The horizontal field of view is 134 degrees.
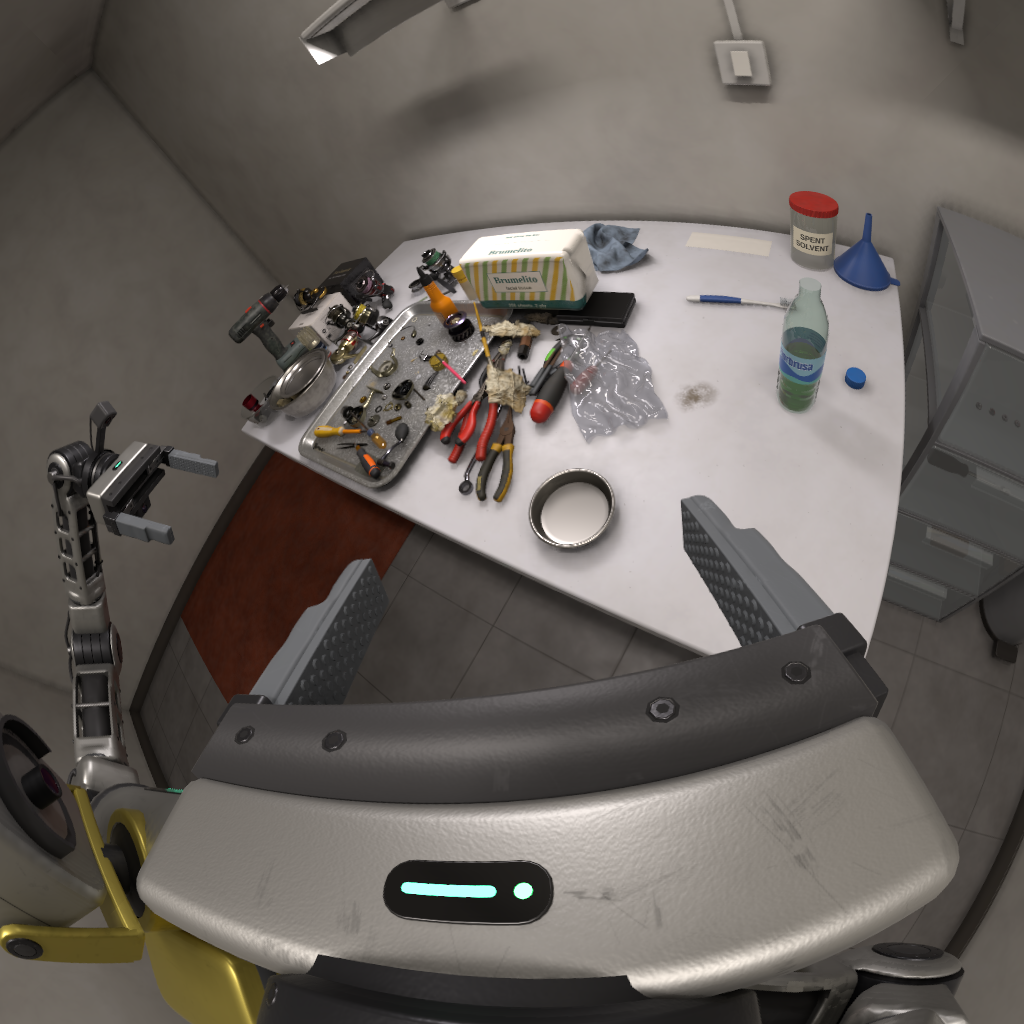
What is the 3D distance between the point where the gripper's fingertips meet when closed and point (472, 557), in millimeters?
1329

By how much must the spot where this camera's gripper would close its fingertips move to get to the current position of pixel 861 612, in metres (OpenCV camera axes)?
(0.361, 0.090, 0.196)

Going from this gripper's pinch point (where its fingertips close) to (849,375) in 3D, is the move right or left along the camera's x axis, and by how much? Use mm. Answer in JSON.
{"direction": "right", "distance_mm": 453}

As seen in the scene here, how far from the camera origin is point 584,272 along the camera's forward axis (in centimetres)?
62.9

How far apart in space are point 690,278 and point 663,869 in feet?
2.74

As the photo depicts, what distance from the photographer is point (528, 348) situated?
2.309 feet

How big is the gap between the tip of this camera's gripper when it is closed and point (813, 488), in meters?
0.45

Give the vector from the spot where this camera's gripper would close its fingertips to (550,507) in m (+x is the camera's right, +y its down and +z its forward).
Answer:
(0.044, -0.021, 0.402)

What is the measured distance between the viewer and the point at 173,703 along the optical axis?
176.9 centimetres

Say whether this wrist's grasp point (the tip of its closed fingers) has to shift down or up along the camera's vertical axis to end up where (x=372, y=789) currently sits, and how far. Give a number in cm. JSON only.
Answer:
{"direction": "down", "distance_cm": 2.3}

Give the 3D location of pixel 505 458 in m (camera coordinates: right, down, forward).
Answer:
(-0.009, -0.074, 0.606)

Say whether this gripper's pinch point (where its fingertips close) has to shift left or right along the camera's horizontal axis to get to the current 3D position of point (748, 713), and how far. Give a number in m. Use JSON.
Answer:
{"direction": "right", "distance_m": 0.026}

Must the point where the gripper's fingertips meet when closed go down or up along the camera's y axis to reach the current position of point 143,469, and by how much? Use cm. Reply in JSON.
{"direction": "up", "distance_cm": 6.6}

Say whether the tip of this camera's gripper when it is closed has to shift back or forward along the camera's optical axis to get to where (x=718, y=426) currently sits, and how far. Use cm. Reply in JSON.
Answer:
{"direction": "forward", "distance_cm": 36.3}

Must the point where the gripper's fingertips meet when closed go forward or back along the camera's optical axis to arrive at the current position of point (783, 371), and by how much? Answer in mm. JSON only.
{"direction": "forward", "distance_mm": 285}

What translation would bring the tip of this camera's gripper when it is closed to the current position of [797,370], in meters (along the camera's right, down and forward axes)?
(0.324, -0.178, 0.261)

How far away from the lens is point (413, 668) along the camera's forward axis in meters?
1.35

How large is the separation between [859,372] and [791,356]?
16.5 centimetres

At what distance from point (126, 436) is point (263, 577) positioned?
3.478ft

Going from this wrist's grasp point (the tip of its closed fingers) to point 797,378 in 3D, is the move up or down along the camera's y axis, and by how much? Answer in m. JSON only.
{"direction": "up", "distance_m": 0.172}
